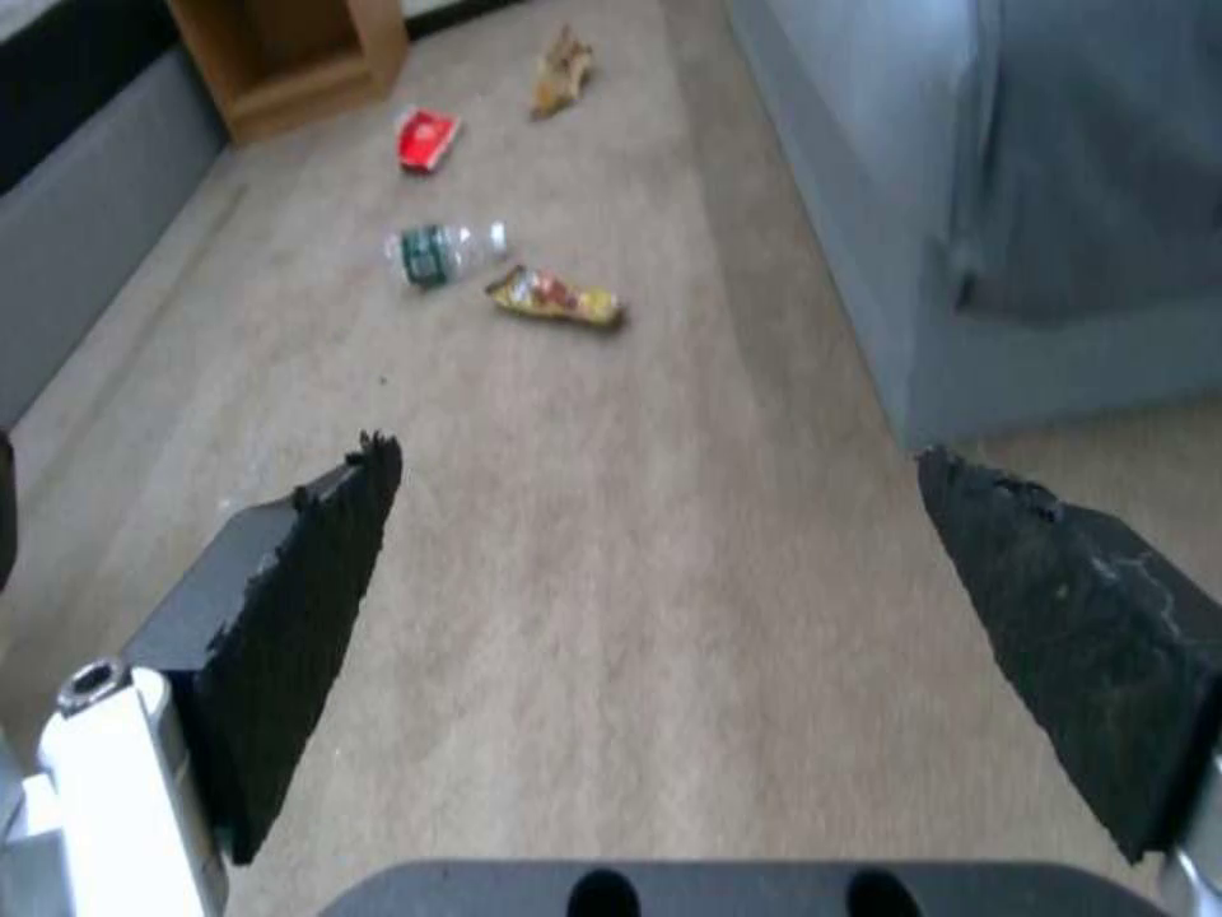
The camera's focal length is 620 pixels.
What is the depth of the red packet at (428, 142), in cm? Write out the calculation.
True size ≈ 9.4 cm
Edges: (398, 135), (448, 147)
Size in pixels = √((448 - 398)² + (147 - 135)²) = 51 px
Depth = focal length × true size / size in pixels = 620 × 9.4 / 51 = 114.3 cm
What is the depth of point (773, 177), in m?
0.863
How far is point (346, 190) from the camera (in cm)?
120.4
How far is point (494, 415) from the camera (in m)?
0.711
